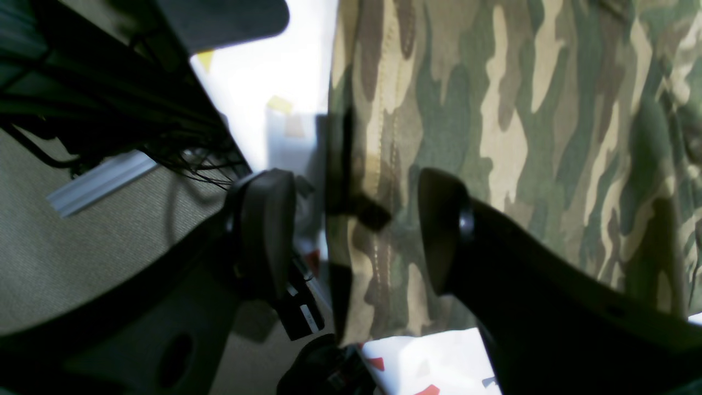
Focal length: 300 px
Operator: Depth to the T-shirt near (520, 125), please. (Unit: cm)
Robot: It's 12.4 cm away.
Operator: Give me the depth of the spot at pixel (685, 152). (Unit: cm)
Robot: Maybe 14.6 cm.
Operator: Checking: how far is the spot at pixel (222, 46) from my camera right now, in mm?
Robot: The camera is 93 mm from the spot at pixel (222, 46).
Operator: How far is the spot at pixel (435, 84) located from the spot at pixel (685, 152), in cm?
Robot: Somewhere around 14.0 cm.
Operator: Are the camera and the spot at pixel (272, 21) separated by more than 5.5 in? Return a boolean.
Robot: false
